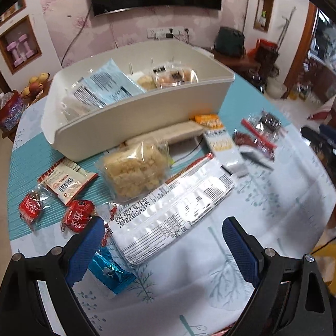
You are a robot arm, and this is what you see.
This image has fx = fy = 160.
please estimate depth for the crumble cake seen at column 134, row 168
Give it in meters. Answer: about 0.183 meters
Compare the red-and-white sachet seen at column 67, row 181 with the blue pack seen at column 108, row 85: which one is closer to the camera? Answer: the red-and-white sachet
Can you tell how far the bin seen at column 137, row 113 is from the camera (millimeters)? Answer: about 217 millimeters
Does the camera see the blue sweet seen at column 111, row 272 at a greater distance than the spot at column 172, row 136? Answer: no
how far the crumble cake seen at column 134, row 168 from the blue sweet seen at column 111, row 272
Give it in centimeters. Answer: about 13.2 centimeters
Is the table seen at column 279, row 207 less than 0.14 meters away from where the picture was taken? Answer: no
